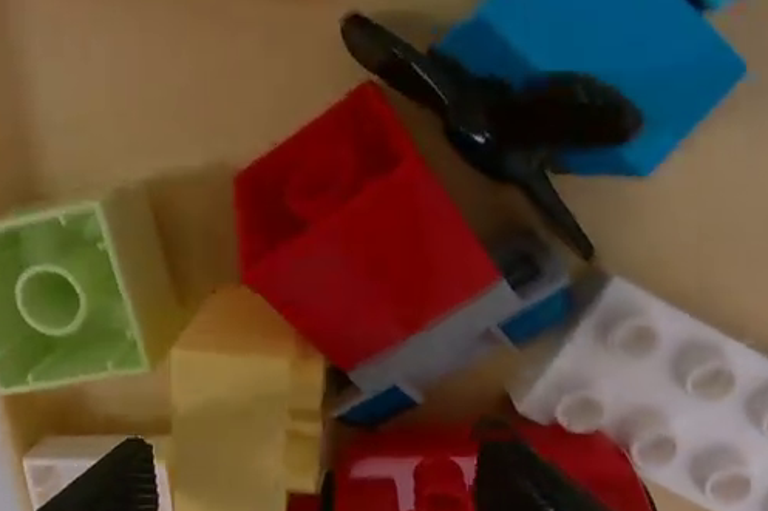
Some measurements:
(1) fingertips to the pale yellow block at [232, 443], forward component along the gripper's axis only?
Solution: Around 0.010 m
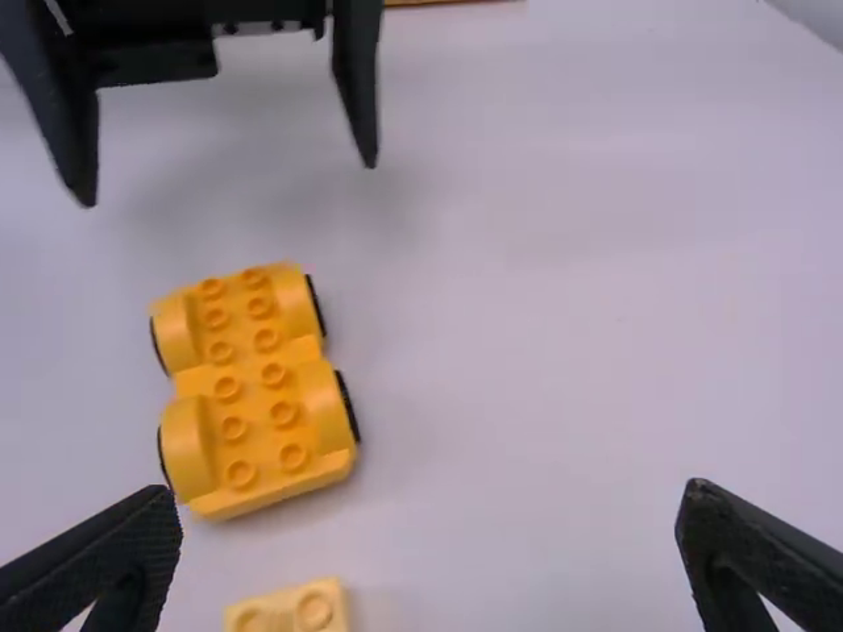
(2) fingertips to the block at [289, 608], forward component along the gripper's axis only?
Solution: Around 0.019 m
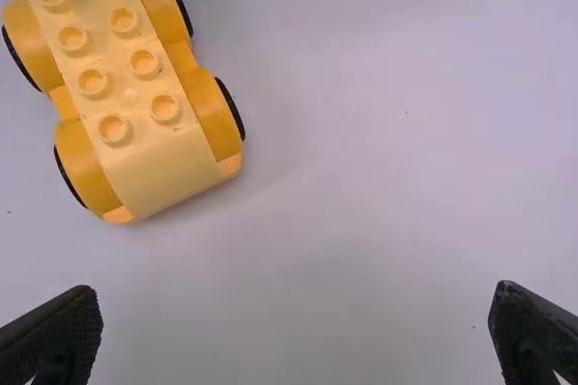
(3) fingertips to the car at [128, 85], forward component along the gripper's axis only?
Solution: Around 0.052 m
